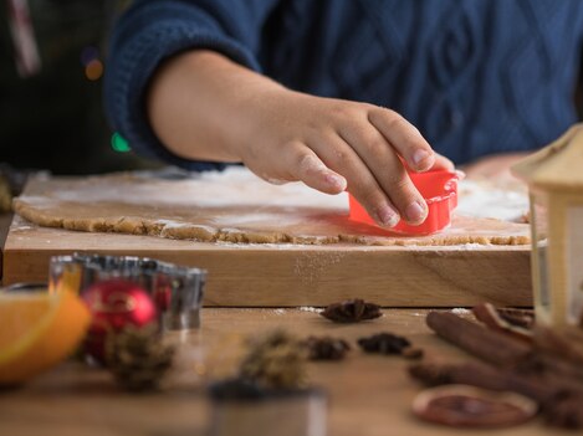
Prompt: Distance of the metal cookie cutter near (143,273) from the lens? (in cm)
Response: 90.8 cm

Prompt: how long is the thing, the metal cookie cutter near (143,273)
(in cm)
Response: 8.6 cm

